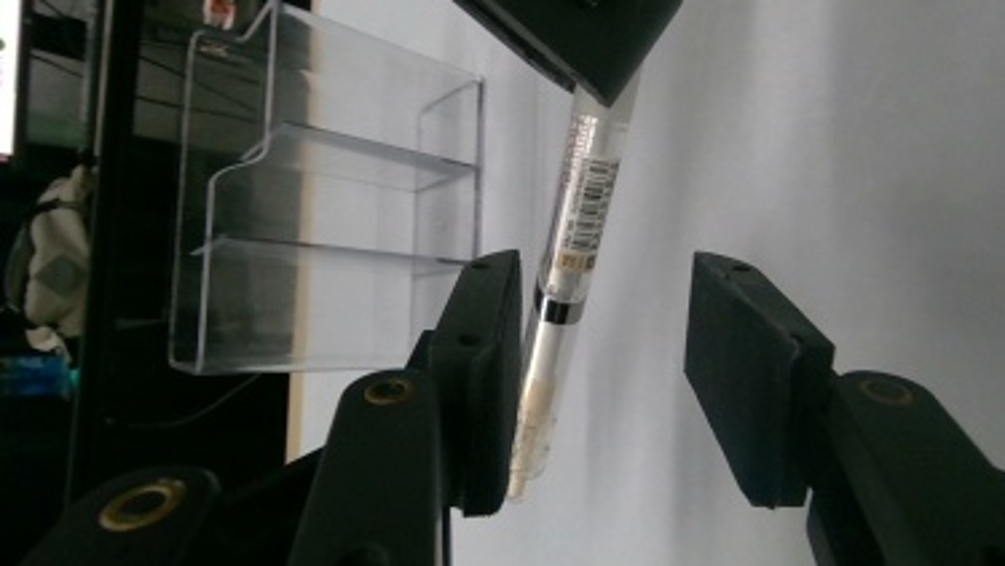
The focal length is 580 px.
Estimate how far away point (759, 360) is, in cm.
8.4
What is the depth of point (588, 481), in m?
0.193
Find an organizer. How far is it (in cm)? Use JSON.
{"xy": [328, 215], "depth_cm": 20.6}
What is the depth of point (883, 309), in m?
0.129
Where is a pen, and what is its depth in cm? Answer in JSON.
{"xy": [598, 127], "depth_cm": 11.4}
